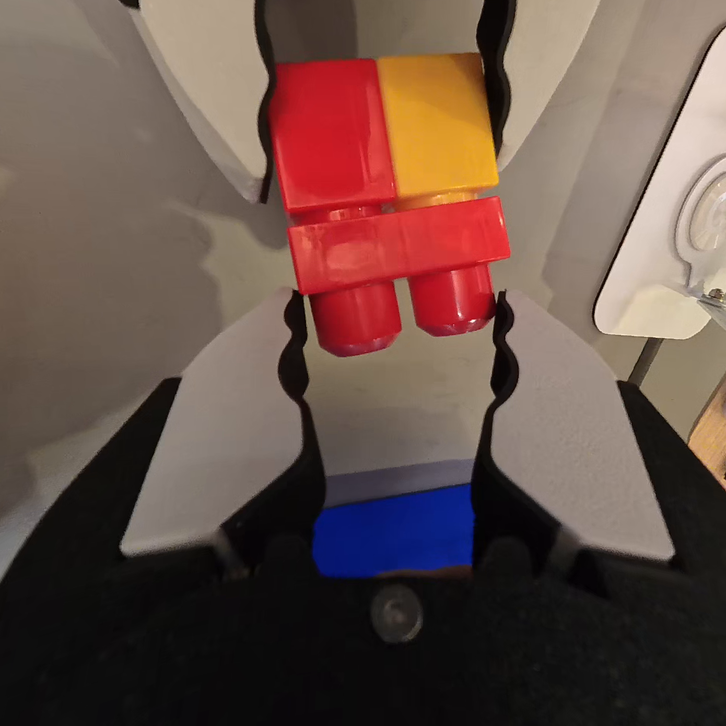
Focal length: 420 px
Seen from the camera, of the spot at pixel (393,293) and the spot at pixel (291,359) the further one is the spot at pixel (393,293).
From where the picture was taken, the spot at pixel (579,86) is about 219 mm away.
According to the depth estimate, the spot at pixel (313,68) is 105 mm from the camera.
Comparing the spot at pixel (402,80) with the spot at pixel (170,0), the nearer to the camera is the spot at pixel (170,0).
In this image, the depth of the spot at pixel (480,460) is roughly 74 mm.
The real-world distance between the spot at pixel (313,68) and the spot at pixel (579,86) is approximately 198 mm.
